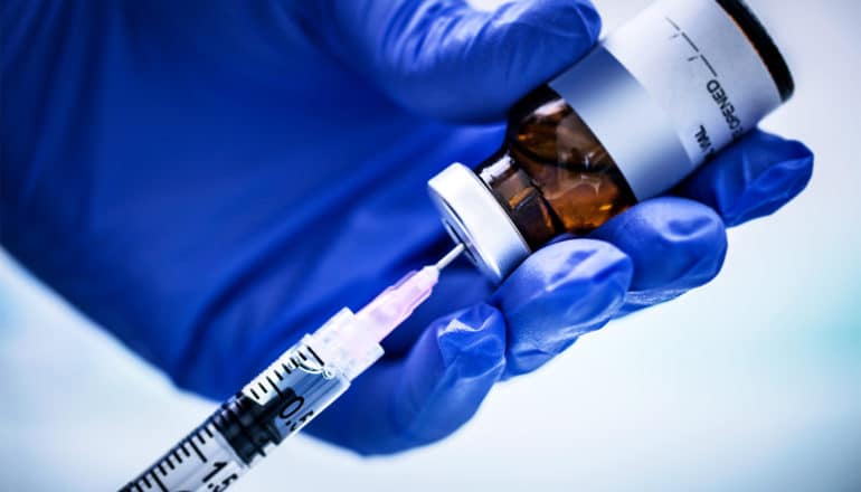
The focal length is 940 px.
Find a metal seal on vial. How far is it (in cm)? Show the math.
Pixel: (478, 221)
Edges: (442, 171), (512, 270)
Apparent span = √((512 - 442)² + (270 - 171)²) = 121 px
Actual span ≈ 2.0 cm
Distance = focal length · actual span / apparent span = 940 · 2.0 / 121 = 15.5 cm
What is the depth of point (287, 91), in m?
0.20
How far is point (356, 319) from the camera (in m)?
0.16
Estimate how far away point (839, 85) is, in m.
0.20
